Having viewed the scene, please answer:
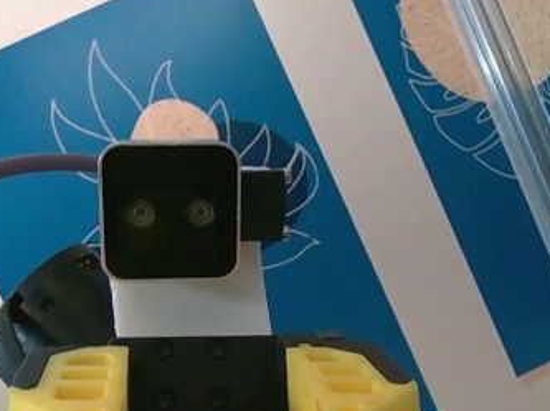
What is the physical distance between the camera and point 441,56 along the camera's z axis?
0.821 meters

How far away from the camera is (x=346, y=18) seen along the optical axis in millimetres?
805

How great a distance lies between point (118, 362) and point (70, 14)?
68.0cm

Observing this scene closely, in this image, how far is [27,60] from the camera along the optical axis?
0.740 m

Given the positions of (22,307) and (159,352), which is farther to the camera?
(22,307)

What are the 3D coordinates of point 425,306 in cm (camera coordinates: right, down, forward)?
(18.1, 12.3, 79.9)

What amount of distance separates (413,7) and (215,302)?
700 mm

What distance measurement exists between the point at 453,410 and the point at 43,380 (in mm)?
743

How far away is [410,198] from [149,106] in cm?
32.9

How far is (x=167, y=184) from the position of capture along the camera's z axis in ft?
0.626

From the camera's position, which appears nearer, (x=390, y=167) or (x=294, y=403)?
(x=294, y=403)

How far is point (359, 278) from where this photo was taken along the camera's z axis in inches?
31.03

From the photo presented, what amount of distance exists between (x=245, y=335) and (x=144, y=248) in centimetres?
3.9

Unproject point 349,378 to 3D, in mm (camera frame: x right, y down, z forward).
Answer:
(17, 40, 149)

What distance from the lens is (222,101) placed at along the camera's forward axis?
30.52 inches

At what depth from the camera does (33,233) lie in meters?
0.729

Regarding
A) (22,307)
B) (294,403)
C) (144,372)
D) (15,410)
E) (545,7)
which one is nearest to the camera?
(15,410)

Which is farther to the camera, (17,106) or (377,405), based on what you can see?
(17,106)

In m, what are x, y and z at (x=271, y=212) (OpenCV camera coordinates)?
(-0.001, 0.002, 0.201)

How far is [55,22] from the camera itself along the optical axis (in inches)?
29.47

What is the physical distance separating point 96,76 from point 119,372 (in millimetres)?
655

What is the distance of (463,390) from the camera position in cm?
80.1

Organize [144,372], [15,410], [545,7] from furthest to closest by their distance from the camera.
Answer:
[545,7] → [144,372] → [15,410]
